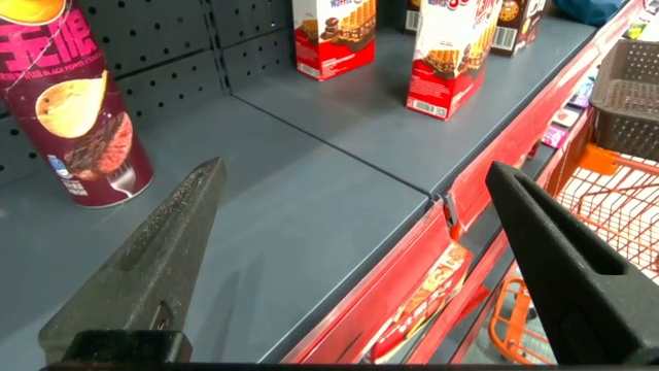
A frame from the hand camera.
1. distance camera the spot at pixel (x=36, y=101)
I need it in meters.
0.229 meters
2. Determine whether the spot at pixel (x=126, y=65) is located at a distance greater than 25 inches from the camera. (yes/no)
no
